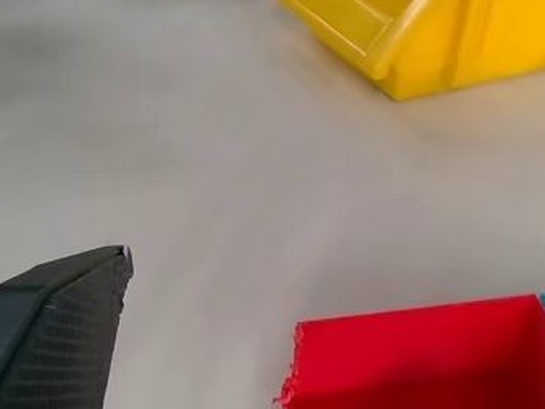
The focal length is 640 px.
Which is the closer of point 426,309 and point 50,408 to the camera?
point 50,408

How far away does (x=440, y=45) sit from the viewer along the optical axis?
36.5 cm

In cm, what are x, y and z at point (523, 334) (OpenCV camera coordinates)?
(8.7, 4.5, 21.2)

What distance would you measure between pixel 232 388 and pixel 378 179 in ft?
0.49

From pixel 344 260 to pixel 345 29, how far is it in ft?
0.53

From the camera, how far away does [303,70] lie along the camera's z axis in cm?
43.7

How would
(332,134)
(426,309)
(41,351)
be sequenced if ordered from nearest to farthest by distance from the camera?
1. (41,351)
2. (426,309)
3. (332,134)

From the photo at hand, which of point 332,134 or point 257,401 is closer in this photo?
point 257,401

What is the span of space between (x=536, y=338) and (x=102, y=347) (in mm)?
163

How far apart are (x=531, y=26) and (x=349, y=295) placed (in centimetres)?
22.9

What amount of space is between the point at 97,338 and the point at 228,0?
0.47m

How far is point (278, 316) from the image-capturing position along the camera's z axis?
0.26 m

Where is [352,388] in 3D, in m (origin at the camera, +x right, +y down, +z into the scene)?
(0.028, 0.064, 0.218)

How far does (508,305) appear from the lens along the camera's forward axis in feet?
0.67

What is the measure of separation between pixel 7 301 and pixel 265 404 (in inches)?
6.44

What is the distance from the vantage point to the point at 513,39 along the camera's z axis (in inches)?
15.21

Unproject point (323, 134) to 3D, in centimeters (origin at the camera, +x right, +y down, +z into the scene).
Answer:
(3.0, -4.0, 37.2)

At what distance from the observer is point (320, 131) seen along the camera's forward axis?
375 mm

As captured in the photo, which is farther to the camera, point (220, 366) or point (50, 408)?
point (220, 366)

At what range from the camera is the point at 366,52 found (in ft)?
1.20

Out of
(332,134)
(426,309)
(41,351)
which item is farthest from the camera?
(332,134)

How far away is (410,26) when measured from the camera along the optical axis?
1.130 ft

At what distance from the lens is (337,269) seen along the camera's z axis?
0.28m
